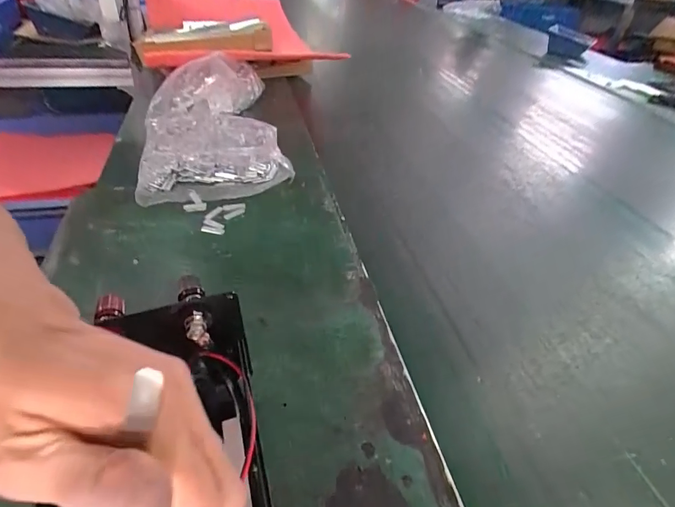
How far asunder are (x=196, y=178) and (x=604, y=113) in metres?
1.135

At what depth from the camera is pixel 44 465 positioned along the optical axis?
0.394ft

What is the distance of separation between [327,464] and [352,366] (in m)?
0.076

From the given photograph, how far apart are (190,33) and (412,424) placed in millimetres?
700

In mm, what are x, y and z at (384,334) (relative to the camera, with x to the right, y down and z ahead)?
(40, 69, 351)

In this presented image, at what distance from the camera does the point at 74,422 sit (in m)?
0.127

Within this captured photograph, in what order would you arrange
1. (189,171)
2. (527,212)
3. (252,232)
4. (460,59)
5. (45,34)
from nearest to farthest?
(252,232) → (189,171) → (527,212) → (45,34) → (460,59)

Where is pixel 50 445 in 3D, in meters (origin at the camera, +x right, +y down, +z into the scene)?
(-0.085, 0.057, 0.122)

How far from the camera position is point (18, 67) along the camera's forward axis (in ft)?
2.453

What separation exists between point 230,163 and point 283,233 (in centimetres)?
11.5

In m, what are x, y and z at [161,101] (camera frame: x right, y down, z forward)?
(-0.245, -0.212, 0.573)

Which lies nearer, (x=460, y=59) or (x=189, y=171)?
(x=189, y=171)

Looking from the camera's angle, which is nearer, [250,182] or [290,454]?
[290,454]

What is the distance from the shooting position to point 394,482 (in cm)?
25.6

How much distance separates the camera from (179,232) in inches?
16.84

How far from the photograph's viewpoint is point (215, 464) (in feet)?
0.494

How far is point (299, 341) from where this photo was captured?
0.337 metres

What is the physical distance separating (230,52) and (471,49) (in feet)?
4.994

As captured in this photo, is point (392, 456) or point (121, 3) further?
point (121, 3)

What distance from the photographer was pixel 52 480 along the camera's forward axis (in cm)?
11.9

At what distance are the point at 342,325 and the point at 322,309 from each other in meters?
0.026

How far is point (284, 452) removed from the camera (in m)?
0.265

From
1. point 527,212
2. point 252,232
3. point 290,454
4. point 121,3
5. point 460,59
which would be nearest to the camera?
point 290,454
